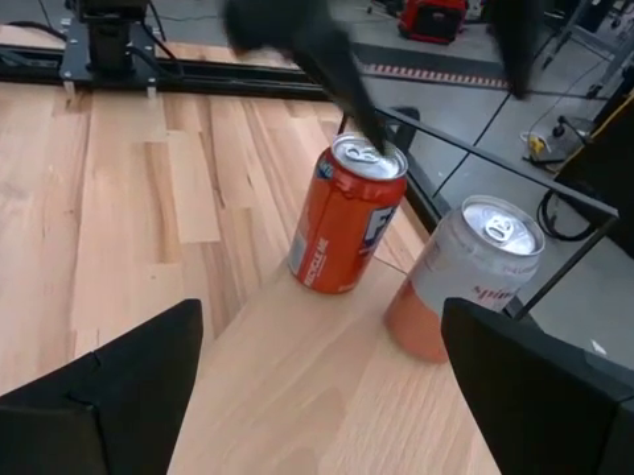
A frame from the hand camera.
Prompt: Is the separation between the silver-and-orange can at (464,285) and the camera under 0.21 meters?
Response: No

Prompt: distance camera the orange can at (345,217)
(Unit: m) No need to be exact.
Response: 0.30 meters

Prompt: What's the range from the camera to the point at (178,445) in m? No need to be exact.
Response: 0.25 meters

